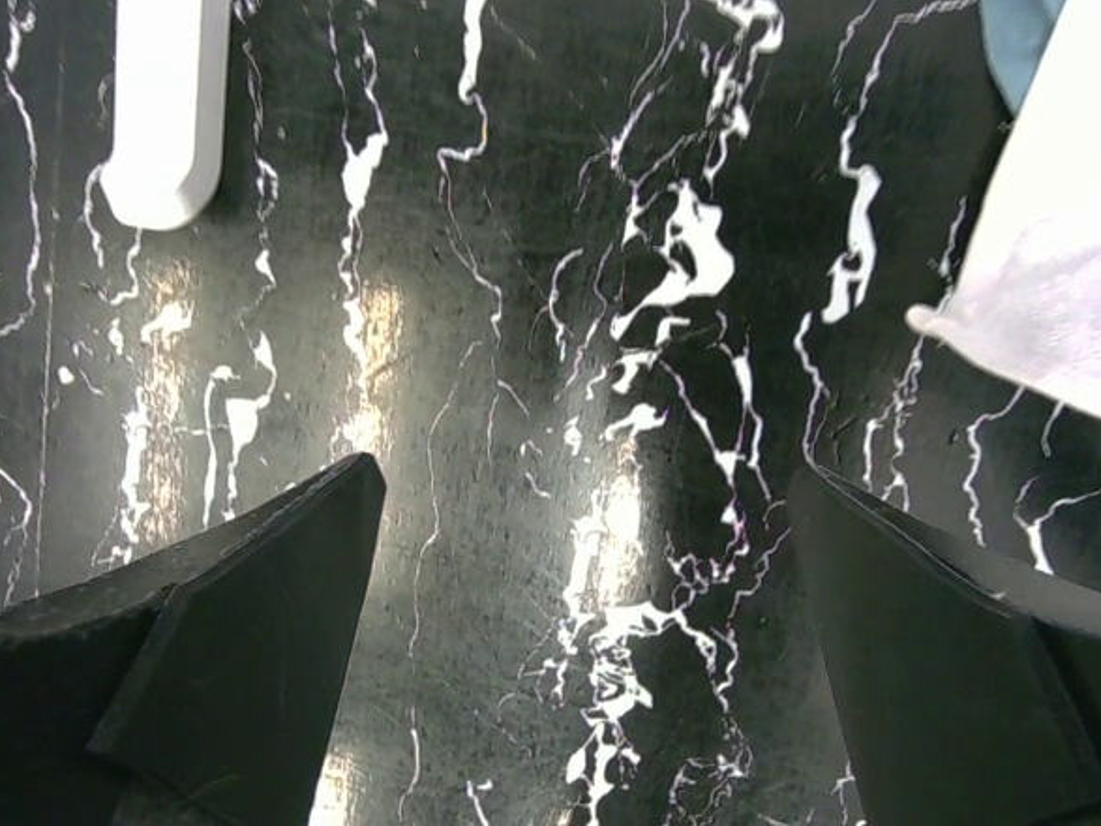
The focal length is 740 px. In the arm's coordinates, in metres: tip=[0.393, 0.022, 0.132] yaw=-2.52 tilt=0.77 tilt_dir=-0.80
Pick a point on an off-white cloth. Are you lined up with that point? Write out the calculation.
Off-white cloth: pixel (1085, 280)
Where the gripper would land if it went straight down: (626, 400)
Gap right in the image ≈ 0.125 m
Gap up in the image ≈ 0.041 m
Image right, in the arm's axes = (cos(yaw), sin(yaw)) = (cos(-2.52), sin(-2.52)) = (-0.813, -0.582)
Image up, in the arm's axes = (-sin(yaw), cos(yaw)) = (0.582, -0.813)
Move = gap right · image right + gap up · image up = 0.125 · (-0.813, -0.582) + 0.041 · (0.582, -0.813) = (-0.078, -0.106) m
New position = tip + move = (0.393, 0.022) + (-0.078, -0.106) = (0.315, -0.084) m
Distance to move = √((-0.078)² + (-0.106)²) = 0.132 m
Lined up (within 0.02 m)? 0.132 ≥ 0.02, so no
